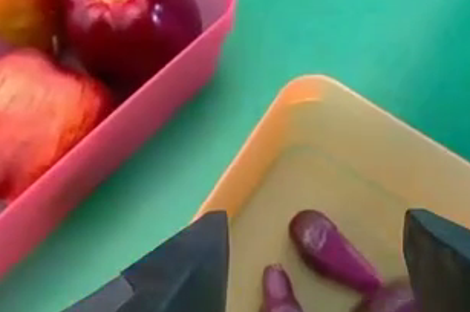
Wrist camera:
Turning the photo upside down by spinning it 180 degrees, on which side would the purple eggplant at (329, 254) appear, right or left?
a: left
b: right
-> a
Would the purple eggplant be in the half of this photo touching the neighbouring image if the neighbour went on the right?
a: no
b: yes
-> b
